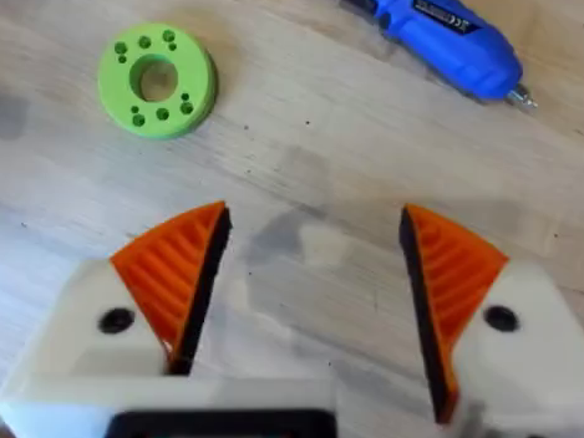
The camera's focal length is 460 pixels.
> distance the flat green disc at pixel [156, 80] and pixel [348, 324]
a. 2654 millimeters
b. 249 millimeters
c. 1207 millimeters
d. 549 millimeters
b
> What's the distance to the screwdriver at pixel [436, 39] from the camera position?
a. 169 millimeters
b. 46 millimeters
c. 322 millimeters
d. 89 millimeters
c
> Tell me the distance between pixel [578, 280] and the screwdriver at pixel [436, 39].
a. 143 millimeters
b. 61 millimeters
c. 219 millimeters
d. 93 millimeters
c
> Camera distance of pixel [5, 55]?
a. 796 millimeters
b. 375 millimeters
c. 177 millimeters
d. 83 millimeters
b
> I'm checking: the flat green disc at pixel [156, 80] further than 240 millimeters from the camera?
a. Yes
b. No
a
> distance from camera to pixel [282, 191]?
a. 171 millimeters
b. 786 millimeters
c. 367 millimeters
c
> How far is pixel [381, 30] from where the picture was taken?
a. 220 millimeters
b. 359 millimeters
b
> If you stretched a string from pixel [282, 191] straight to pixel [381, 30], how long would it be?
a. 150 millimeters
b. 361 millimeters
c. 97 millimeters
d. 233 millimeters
a
